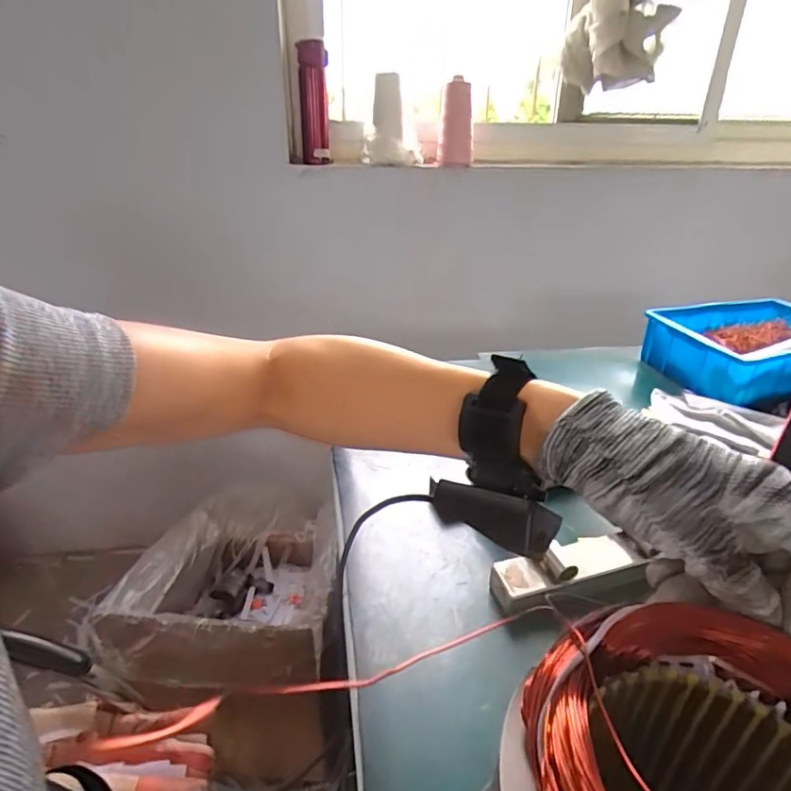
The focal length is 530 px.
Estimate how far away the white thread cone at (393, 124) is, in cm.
106.7
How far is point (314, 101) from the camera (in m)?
0.998
